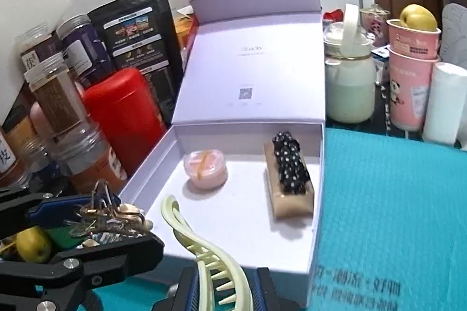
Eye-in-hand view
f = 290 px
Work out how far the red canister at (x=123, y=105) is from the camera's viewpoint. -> about 37.6 cm
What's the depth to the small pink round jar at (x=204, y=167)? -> about 36.5 cm
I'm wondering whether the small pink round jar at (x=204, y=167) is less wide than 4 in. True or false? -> true
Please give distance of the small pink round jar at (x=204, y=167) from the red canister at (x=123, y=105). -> about 14.9 cm
